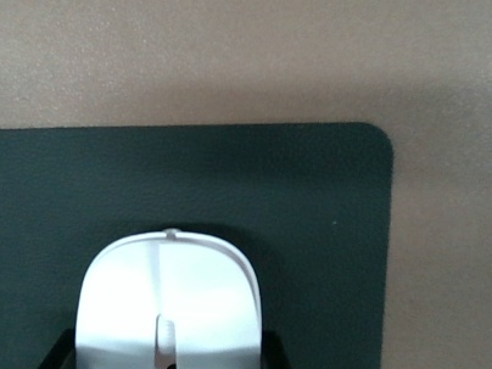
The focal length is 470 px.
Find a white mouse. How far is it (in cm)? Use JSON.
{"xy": [167, 337], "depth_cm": 13.3}
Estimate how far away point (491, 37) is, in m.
0.14
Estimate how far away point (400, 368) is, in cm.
16.5
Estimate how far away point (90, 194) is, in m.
0.16
